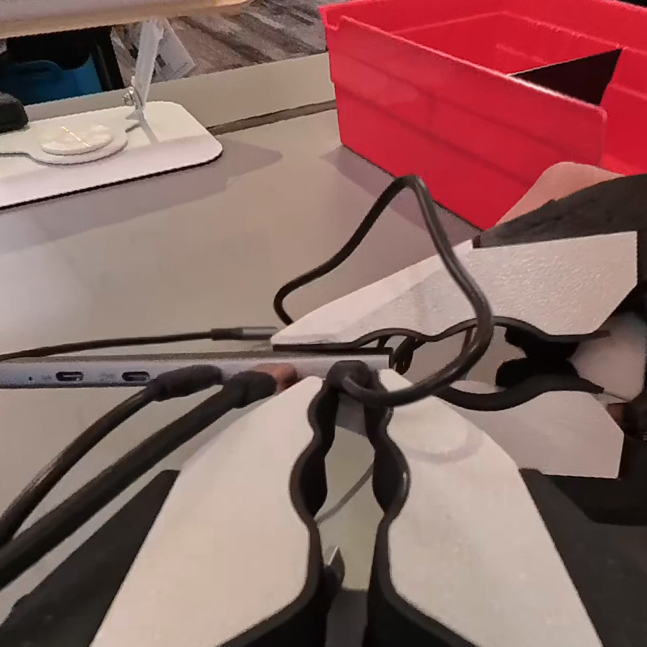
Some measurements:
Between the slim grey hub at (106, 376) and the white-based stand at (78, 150), the one more in the foreground is the slim grey hub.
The depth at the red bin at (537, 96) is 0.31 m.
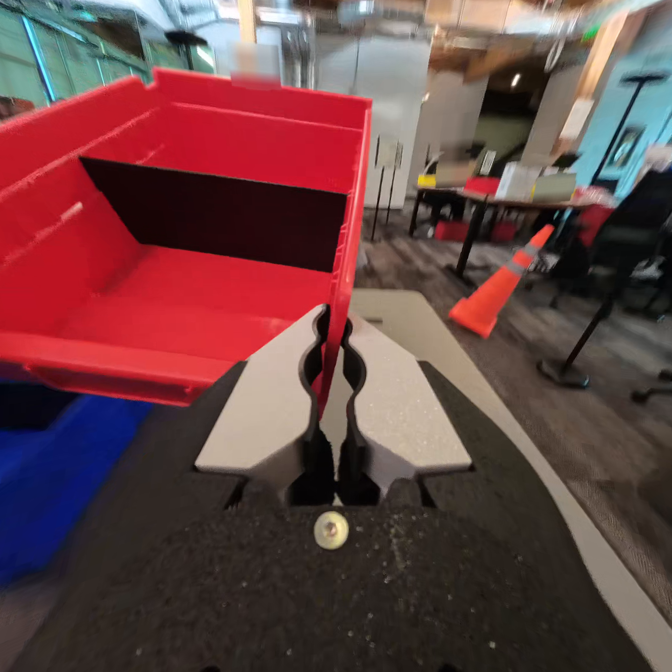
Between the orange cone at (498, 287) and pixel (37, 84), the one more in the foreground is the orange cone at (498, 287).
The depth at pixel (551, 242) is 4.22 m.
